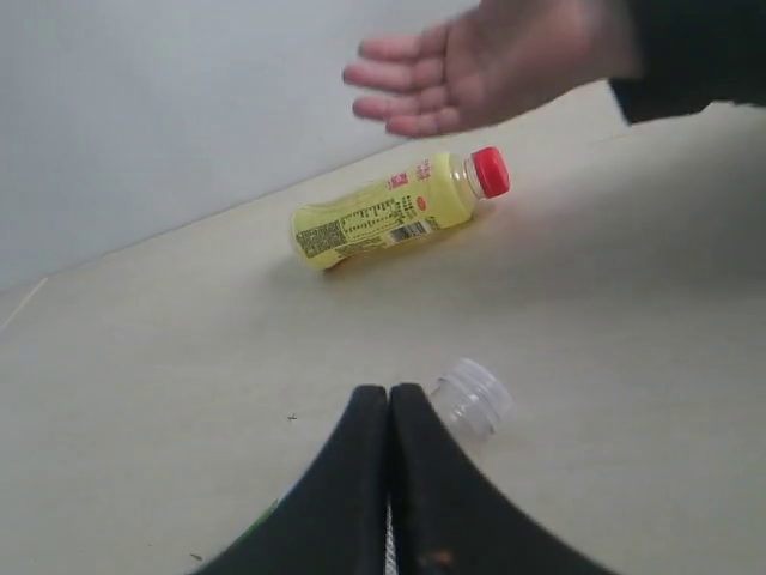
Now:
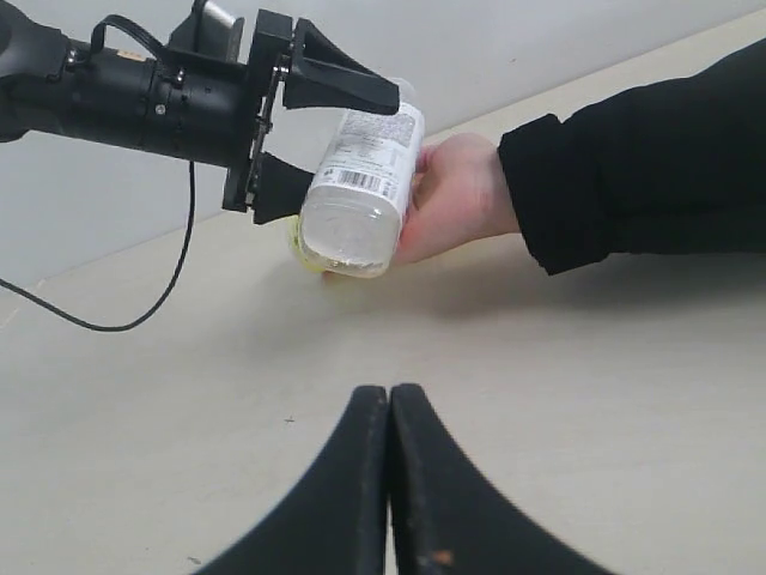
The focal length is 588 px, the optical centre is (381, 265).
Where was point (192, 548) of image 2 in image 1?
[194, 544]
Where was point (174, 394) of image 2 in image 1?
[176, 391]
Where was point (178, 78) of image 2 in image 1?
moved
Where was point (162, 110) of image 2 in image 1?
moved
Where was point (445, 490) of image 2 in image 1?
on the gripper
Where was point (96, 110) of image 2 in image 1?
moved
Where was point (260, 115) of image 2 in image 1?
moved
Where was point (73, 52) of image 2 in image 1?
moved
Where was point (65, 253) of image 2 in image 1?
[66, 250]
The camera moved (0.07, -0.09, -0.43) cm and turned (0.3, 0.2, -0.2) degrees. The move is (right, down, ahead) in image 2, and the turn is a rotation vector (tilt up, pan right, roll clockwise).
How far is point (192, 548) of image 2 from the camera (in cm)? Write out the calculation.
In image 1: (194, 544)
Lens distortion: small
With the camera's turn undone = (194, 544) rotated by (-0.3, -0.2, 0.2) degrees = (190, 547)
Parallax in x = 190 - 192 = -2 px, too small to triangulate
Depth ≈ 40.0 cm
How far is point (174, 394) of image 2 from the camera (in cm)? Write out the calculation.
In image 1: (176, 391)
Lens distortion: small
With the camera's turn undone = (176, 391) rotated by (-0.3, -0.2, 0.2) degrees = (173, 394)
Parallax in x = 173 - 174 = -1 px, too small to triangulate
Depth ≈ 55.5 cm
